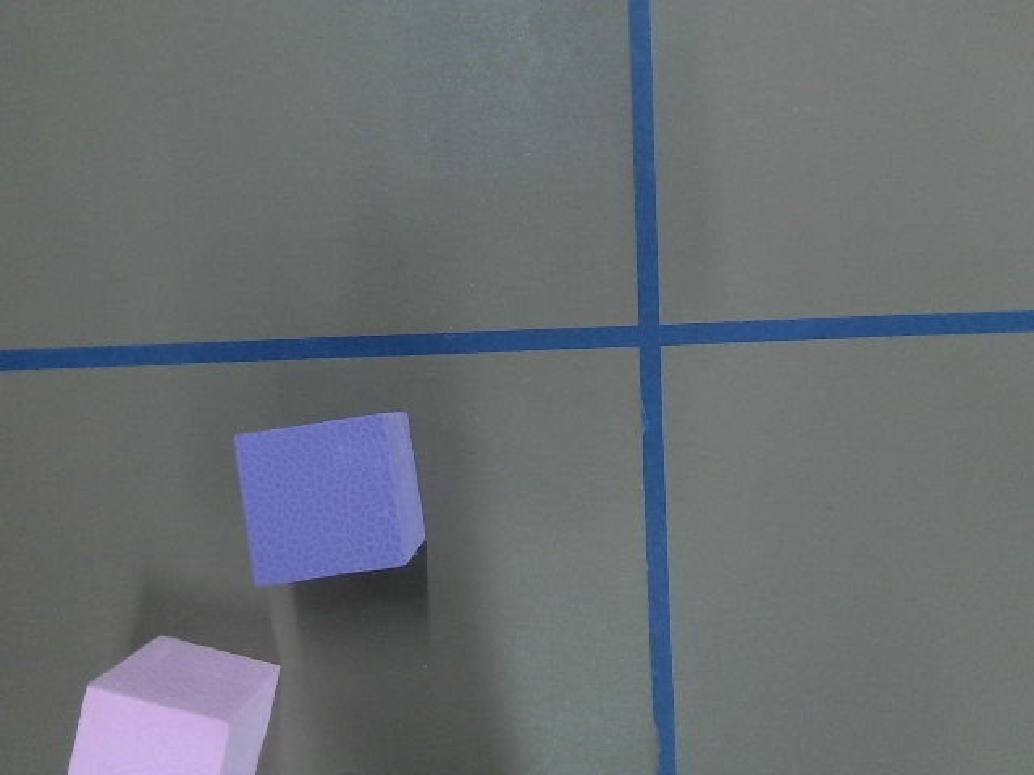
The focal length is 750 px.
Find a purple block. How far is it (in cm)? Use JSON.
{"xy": [328, 488], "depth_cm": 29.3}
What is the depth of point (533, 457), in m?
0.351
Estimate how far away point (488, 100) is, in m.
0.350
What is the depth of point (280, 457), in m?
0.294
